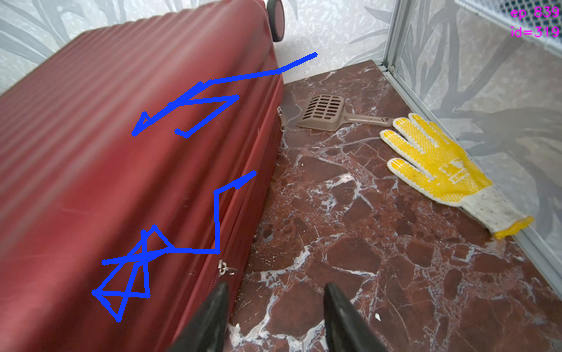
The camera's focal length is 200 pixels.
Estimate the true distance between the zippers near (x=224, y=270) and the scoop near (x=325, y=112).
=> 358 millimeters
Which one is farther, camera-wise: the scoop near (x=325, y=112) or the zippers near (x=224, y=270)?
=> The scoop
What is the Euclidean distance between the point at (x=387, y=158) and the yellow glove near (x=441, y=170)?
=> 80 millimeters
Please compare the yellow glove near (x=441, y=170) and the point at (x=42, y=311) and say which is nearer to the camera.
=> The point at (x=42, y=311)
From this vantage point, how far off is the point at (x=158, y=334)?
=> 138 millimeters
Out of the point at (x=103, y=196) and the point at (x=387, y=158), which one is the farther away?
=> The point at (x=387, y=158)
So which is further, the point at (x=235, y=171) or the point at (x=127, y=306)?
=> The point at (x=235, y=171)
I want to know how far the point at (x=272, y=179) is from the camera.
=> 397 millimeters
